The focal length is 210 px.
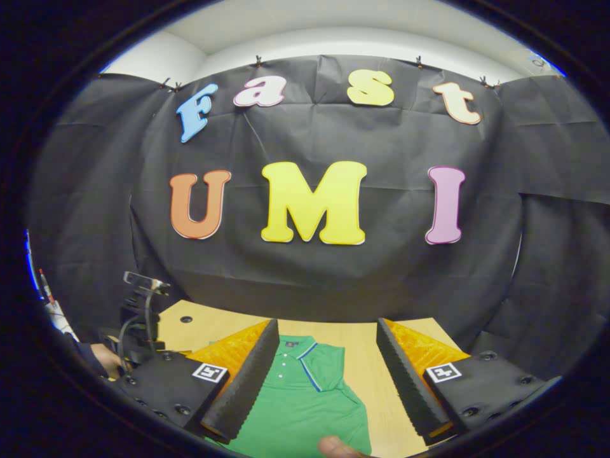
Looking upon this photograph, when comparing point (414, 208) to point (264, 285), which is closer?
point (414, 208)

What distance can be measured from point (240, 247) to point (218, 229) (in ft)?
0.39

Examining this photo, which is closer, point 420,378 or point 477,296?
point 420,378

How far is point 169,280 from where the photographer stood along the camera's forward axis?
0.79m

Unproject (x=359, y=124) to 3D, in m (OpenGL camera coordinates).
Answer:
(0.191, 0.443, -0.651)

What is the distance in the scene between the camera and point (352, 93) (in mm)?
650

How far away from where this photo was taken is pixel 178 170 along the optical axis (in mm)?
759

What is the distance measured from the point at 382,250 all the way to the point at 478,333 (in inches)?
29.41

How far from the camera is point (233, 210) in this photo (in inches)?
28.72

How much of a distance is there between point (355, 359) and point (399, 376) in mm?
550

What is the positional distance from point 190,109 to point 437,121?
1166 mm

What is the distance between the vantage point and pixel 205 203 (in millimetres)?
740

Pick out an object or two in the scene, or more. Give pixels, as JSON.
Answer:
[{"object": "shirt", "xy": [301, 406]}]

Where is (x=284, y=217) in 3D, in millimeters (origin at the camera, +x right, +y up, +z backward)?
(-69, 46, -700)

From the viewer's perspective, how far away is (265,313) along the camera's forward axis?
749 mm

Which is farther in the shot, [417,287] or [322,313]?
[322,313]

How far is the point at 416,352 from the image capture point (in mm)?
81

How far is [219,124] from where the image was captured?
72.8 cm
